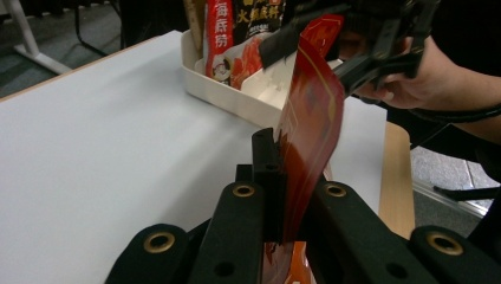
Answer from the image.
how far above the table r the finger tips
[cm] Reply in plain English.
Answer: The drop is 16.7 centimetres.
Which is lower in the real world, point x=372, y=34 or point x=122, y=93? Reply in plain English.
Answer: It's point x=122, y=93.
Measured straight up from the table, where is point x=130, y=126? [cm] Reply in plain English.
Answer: Its height is 0.0 centimetres.
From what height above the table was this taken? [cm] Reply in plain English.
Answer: The camera is at 24.7 centimetres.
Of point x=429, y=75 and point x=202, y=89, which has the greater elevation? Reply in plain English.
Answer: Point x=429, y=75 is higher.
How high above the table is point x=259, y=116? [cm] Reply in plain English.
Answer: It's 2.3 centimetres up.
